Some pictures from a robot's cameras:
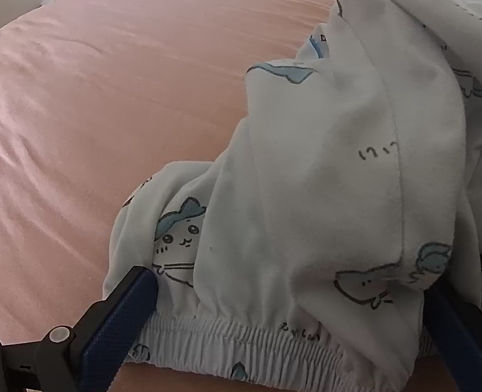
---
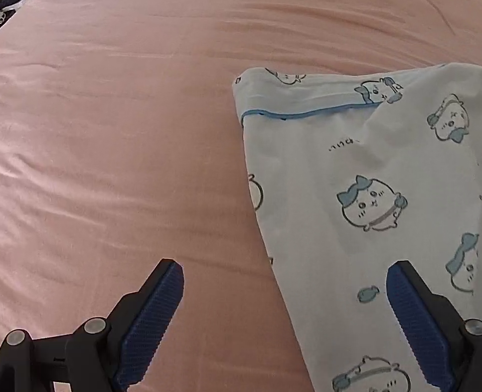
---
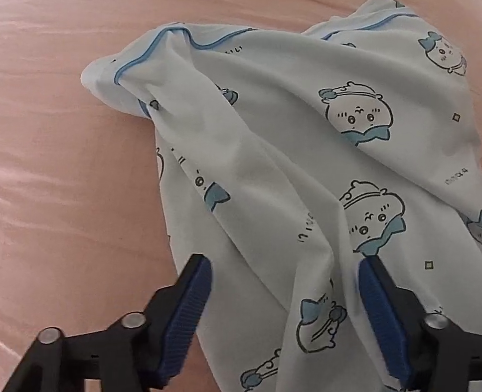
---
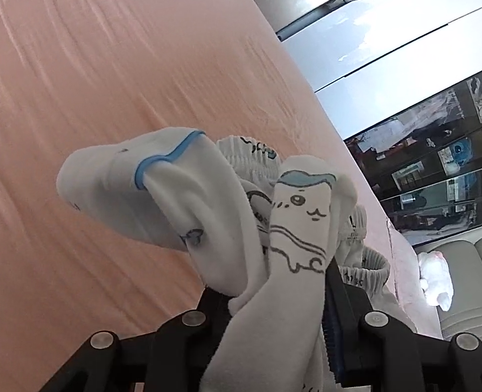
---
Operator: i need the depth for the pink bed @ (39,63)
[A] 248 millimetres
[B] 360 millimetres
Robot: A
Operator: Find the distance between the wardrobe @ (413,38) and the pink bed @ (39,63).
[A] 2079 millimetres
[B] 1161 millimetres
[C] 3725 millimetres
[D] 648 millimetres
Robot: A
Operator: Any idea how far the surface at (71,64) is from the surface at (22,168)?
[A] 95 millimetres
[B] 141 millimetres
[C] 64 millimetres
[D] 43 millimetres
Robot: B
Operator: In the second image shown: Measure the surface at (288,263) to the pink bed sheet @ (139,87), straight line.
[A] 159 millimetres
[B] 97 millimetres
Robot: A
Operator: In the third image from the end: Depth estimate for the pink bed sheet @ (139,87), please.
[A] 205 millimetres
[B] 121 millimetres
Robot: A
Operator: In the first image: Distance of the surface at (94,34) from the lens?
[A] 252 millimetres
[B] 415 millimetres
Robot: A
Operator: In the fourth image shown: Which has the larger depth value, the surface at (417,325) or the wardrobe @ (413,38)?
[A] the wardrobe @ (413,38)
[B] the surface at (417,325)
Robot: A
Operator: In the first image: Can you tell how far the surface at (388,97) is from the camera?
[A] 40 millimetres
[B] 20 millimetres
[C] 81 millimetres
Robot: C
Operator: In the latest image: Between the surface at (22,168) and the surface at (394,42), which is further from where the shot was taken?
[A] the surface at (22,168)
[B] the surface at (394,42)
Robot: B
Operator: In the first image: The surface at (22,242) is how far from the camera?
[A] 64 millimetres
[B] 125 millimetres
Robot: B
